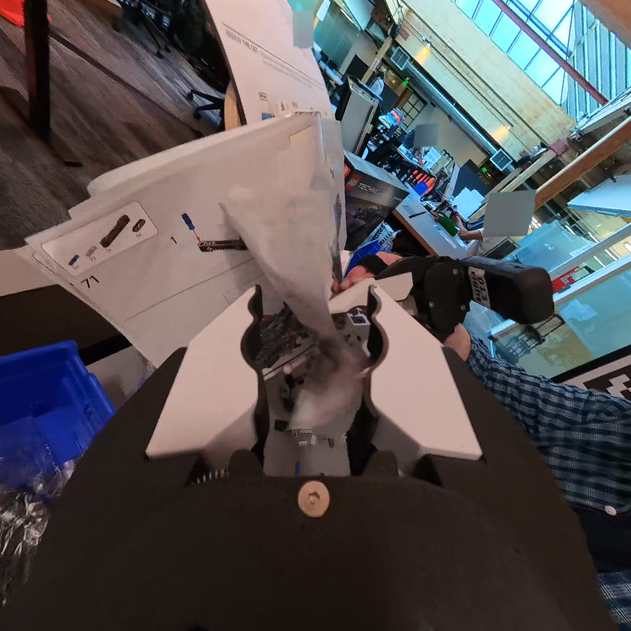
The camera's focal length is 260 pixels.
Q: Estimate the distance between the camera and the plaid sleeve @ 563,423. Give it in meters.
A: ~0.440 m
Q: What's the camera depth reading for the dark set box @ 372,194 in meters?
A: ~0.678 m
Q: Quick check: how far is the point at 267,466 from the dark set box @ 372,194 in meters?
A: ~0.641 m
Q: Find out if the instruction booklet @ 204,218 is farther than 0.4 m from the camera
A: nope
